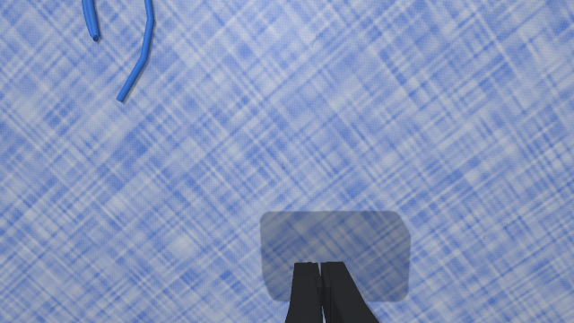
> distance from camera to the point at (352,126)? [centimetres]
Roughly 11.7 cm.
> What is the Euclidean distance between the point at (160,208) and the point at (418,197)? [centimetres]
Close to 13.5 cm.
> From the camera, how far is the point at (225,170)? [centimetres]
Roughly 12.2 cm.
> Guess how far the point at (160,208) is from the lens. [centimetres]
The depth is 12.6 cm.
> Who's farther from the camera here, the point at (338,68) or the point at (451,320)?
The point at (451,320) is deeper.
